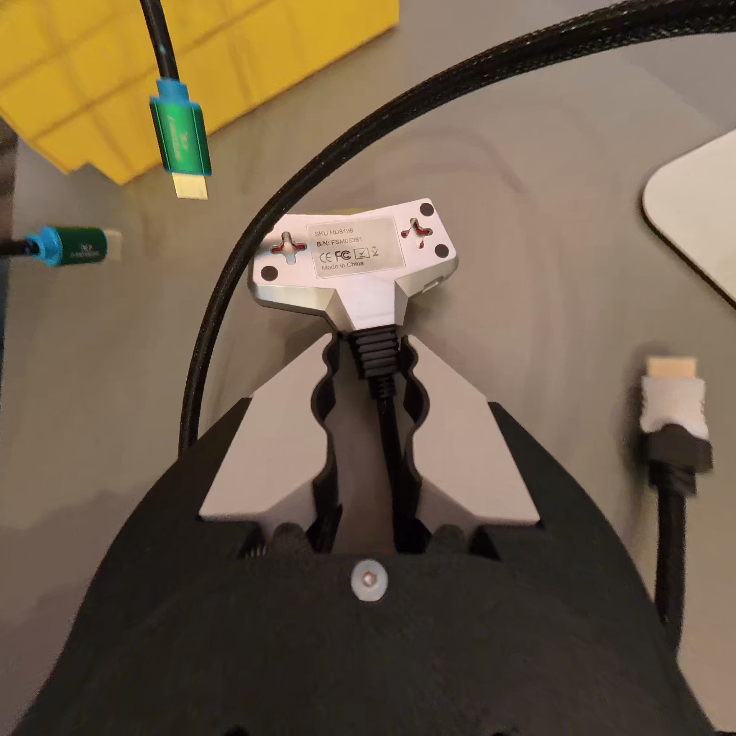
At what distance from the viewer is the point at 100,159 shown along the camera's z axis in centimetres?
23.4

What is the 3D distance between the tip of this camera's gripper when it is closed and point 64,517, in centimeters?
20.1

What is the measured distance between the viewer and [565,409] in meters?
0.14

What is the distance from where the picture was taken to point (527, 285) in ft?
0.54

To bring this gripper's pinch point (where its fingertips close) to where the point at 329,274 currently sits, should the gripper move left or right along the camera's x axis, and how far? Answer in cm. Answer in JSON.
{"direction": "left", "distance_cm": 1.8}

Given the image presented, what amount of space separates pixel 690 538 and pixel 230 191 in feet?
1.06

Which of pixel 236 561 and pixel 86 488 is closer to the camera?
pixel 236 561

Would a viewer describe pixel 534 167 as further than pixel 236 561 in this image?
Yes

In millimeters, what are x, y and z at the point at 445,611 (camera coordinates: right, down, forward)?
(12, 37, 46)

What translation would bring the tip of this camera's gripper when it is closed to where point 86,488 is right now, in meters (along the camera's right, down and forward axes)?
(-0.164, 0.085, 0.026)

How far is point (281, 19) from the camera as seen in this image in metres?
0.21

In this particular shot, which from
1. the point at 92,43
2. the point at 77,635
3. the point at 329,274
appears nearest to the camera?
the point at 77,635

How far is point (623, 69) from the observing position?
0.20 meters

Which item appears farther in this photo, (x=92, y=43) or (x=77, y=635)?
(x=92, y=43)

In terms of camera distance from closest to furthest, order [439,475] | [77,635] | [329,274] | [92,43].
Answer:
[77,635] < [439,475] < [329,274] < [92,43]

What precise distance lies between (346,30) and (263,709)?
1.180 feet

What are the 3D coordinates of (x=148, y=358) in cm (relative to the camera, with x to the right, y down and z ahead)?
(-14.1, -0.6, 19.9)

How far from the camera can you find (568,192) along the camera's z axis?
0.582ft

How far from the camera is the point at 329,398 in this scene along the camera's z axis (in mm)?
107

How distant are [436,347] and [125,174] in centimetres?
28.8

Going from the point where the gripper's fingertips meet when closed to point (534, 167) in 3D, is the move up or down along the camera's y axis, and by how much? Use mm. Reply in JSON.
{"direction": "up", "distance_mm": 107}

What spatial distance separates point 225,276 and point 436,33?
0.902 ft

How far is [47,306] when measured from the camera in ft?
0.76

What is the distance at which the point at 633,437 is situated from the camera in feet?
0.45

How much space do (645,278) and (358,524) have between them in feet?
0.61

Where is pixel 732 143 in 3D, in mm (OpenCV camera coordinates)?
(192, -119, 163)

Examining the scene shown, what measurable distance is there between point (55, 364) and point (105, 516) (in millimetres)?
116
